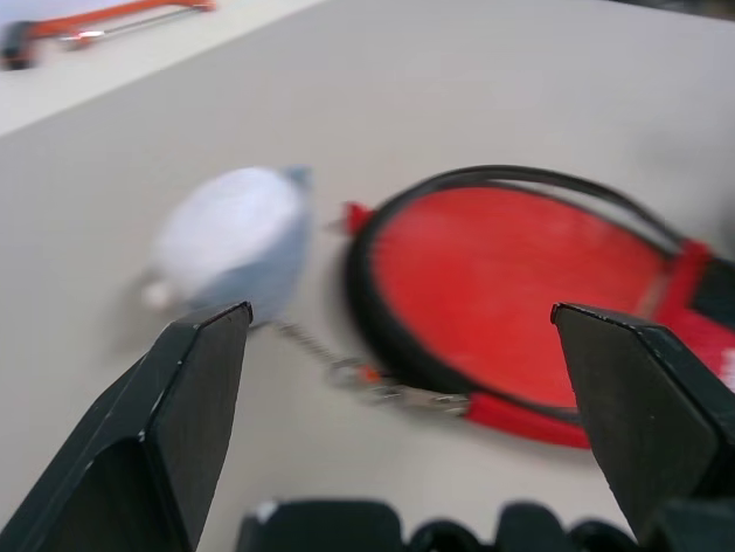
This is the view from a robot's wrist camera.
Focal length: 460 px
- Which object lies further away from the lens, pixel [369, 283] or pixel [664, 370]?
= pixel [369, 283]
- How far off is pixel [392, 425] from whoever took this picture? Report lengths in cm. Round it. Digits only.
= 19
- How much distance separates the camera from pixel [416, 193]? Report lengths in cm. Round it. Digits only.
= 29
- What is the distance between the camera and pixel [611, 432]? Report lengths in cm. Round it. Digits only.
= 8
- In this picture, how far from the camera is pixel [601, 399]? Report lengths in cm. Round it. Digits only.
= 8
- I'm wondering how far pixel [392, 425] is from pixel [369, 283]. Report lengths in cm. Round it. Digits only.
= 7
